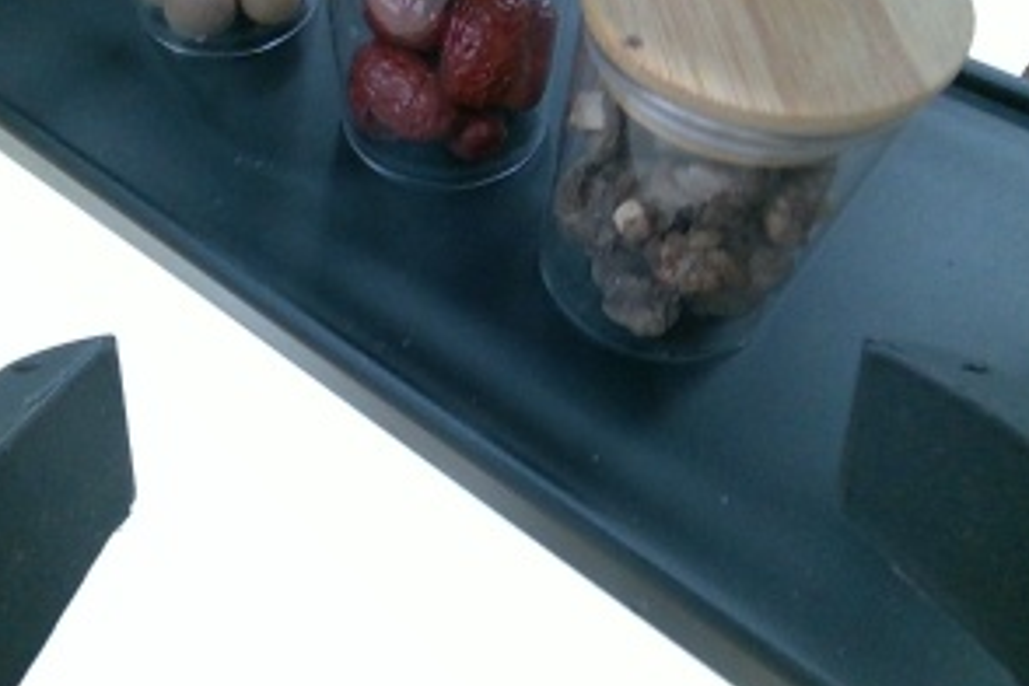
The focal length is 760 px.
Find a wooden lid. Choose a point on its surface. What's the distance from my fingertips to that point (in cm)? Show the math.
Where the fingertips would meet: at (475, 358), depth ≈ 11.2 cm
Wooden lid: at (778, 8), depth ≈ 13.3 cm
Forward = object depth − fingertip depth = 13.3 − 11.2 = 2.1 cm
Right of the fingertips ≈ 5.5 cm
Down from the fingertips ≈ -6.0 cm
Total distance = √(forward² + right² + down²) = √(2.1² + 5.5² + (-6.0)²) = 8.4 cm
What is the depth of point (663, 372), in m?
0.19
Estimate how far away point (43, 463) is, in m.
0.07
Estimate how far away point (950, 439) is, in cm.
7.7
